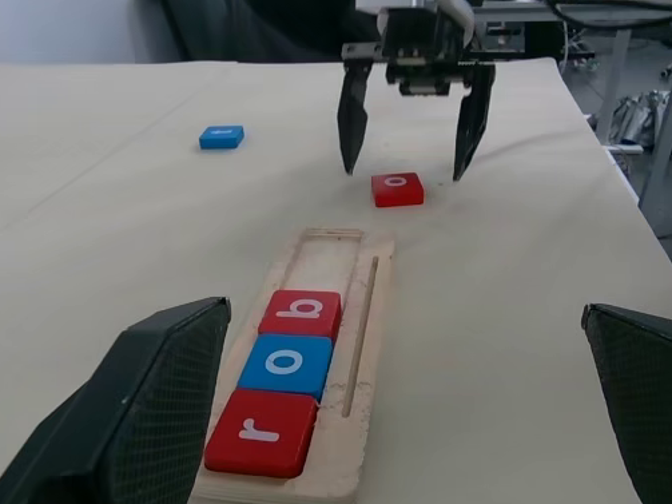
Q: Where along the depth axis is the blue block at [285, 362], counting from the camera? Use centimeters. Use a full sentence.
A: Seen from the camera, the blue block at [285, 362] lies at a depth of 19.3 centimeters.
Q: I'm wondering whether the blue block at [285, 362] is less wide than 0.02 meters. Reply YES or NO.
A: NO
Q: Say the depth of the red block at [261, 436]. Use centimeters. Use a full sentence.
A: Along the camera's viewing axis, the red block at [261, 436] is 16.4 centimeters out.
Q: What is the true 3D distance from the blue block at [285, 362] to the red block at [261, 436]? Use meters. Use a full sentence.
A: The real-world distance between the blue block at [285, 362] and the red block at [261, 436] is approximately 0.034 meters.
